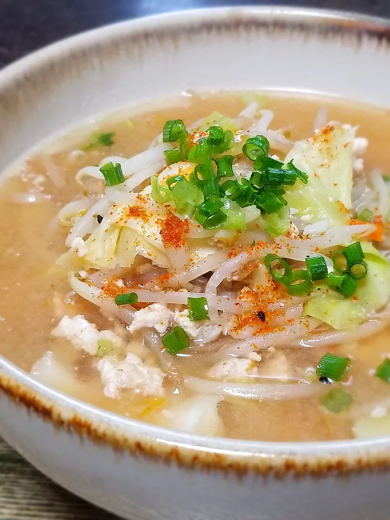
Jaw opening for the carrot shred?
8 millimeters
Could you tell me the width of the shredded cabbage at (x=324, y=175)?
25 millimeters
